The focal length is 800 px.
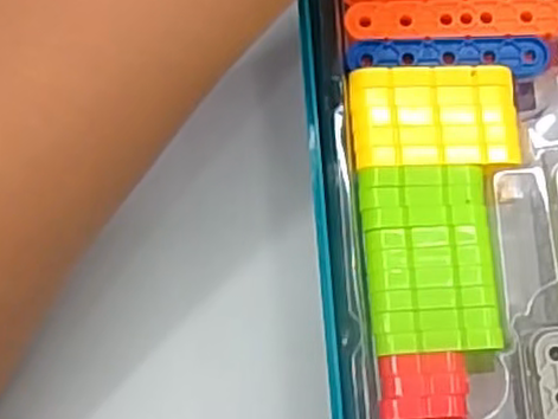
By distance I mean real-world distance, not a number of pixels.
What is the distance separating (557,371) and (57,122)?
0.480 ft

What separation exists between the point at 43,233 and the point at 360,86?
0.328ft

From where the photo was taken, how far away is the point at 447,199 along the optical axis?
0.233 metres

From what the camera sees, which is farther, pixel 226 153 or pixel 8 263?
pixel 226 153

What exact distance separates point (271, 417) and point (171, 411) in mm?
33

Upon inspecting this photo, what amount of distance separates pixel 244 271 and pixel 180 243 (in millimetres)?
24

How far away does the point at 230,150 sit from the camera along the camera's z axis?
0.285 metres

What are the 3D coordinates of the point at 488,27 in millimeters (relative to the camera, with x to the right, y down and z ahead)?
(66, -57, 252)

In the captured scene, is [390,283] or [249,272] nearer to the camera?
[390,283]

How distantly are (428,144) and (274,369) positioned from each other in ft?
0.299

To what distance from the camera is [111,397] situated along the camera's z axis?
0.272m

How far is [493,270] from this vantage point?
0.230 m

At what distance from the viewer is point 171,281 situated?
280 millimetres

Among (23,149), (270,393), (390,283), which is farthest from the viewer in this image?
(270,393)

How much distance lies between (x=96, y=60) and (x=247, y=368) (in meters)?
0.116

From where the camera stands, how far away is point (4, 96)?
20.1cm

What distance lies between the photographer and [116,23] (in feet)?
0.646

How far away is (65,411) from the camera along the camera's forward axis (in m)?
0.272

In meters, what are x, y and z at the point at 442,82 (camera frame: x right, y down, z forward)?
(0.049, -0.038, 0.241)

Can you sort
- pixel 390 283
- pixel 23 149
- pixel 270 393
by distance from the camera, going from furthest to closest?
pixel 270 393
pixel 390 283
pixel 23 149

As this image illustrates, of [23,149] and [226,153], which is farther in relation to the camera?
[226,153]

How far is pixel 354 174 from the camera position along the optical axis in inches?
9.51

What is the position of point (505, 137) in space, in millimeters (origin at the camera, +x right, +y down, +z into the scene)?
(68, -22, 239)
